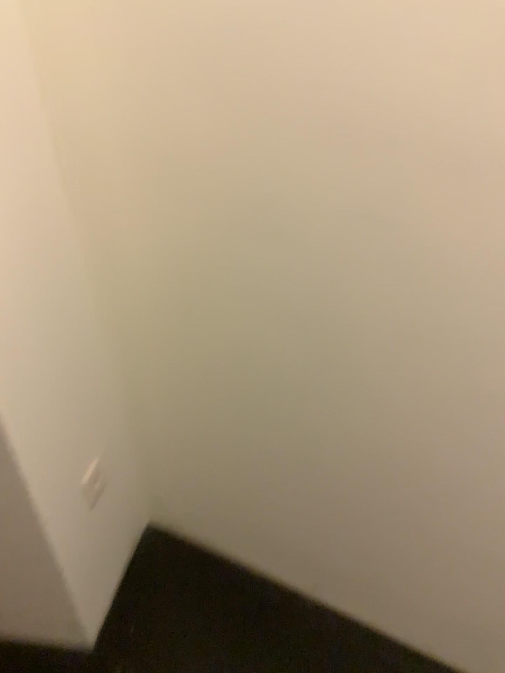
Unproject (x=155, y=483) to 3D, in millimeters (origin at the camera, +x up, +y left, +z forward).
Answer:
(-427, 266, 1565)

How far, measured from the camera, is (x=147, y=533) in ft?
5.35

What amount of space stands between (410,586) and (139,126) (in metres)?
1.06

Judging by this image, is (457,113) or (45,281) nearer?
(457,113)

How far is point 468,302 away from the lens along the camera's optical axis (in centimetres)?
82

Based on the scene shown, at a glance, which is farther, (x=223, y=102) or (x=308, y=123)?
(x=223, y=102)

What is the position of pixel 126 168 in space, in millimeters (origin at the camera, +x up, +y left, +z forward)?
(300, 233, 1055)

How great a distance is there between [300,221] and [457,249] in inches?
9.8

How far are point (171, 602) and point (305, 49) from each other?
131 centimetres

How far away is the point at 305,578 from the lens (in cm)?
138

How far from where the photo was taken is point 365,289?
2.96 ft

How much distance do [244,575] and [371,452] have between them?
2.13 feet

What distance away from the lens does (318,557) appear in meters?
1.32

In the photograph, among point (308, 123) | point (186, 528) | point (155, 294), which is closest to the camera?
point (308, 123)

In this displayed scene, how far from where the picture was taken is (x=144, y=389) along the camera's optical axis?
1386mm

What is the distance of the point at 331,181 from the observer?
85 centimetres

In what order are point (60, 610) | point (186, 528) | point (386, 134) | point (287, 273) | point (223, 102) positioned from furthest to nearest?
point (186, 528) → point (60, 610) → point (287, 273) → point (223, 102) → point (386, 134)

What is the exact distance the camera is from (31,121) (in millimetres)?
1043

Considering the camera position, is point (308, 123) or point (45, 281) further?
point (45, 281)

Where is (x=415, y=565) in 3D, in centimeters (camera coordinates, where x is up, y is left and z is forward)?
(-48, -33, 115)

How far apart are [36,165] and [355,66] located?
632 mm

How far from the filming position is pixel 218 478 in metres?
1.39

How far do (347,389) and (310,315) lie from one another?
0.51ft
